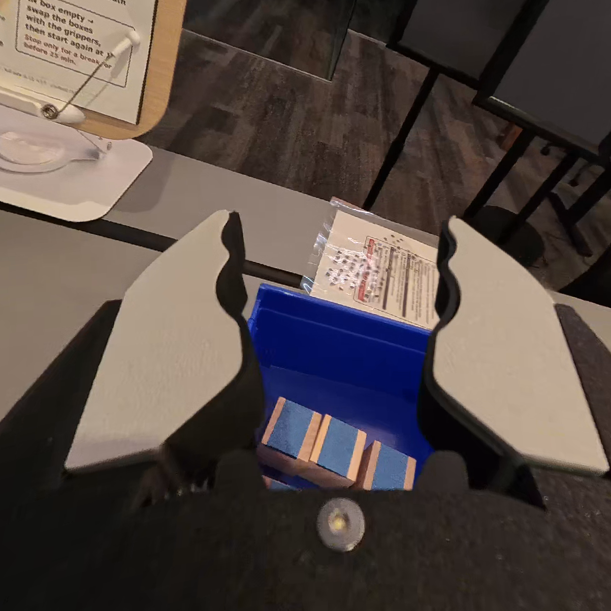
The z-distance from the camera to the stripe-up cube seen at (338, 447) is 33.2 centimeters.
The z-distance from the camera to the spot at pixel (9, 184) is 43.8 centimeters.
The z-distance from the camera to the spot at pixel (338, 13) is 356.9 centimeters.
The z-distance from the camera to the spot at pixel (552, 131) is 59.8 centimeters.
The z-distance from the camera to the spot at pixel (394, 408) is 40.9 centimeters.
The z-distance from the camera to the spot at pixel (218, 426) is 7.2 centimeters.
